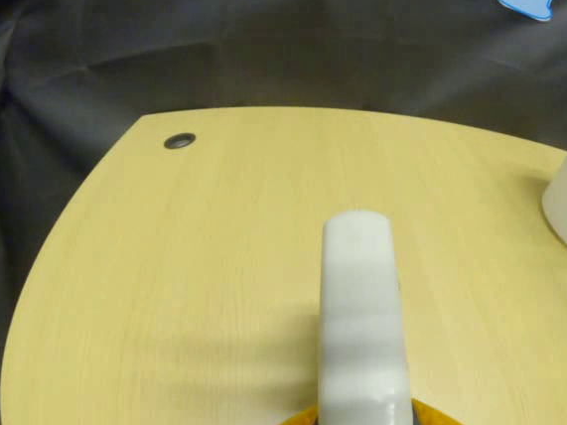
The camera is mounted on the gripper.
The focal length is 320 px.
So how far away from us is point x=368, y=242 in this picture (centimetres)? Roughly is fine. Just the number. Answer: 16
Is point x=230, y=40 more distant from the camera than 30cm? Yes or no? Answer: yes
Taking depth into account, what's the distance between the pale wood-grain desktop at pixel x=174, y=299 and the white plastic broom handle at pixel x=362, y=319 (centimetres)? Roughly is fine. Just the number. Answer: 29
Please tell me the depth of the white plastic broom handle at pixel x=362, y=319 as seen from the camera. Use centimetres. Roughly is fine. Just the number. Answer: 13
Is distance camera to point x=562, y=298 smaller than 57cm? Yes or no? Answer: yes
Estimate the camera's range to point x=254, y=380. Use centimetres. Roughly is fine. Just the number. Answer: 27
